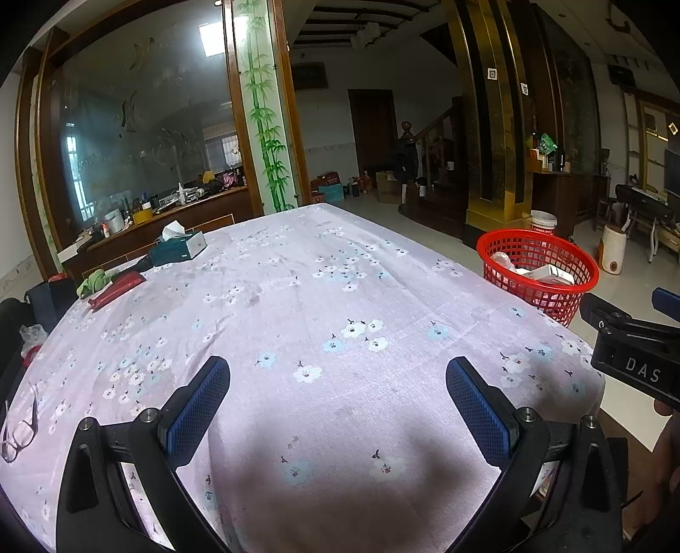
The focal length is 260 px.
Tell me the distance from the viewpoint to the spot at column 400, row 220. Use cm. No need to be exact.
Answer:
Its depth is about 307cm.
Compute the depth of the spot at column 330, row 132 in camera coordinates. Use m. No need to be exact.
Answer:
Roughly 4.27m.
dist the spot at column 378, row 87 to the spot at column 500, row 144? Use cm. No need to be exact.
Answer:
My estimate is 385cm.
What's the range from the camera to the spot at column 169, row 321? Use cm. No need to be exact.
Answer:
It's 35cm away.
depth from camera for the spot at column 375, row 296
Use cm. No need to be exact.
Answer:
I'd estimate 33cm.
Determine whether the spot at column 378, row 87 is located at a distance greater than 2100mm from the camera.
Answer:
yes
